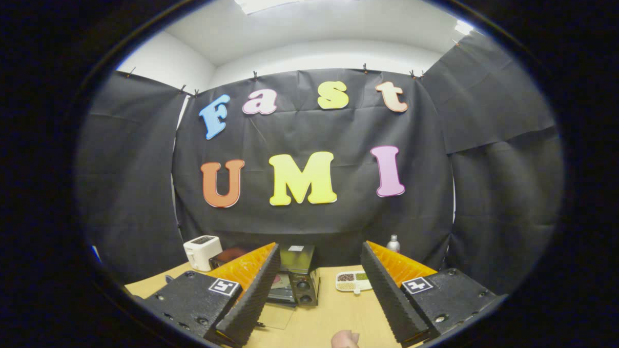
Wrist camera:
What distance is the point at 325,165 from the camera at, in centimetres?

85.6 cm.

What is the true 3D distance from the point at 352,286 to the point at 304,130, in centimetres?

89.4 cm.

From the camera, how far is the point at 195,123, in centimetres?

87.2 cm.

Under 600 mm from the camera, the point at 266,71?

No.

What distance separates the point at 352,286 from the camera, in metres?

0.469 m.

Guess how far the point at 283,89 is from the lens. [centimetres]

96.5 cm.

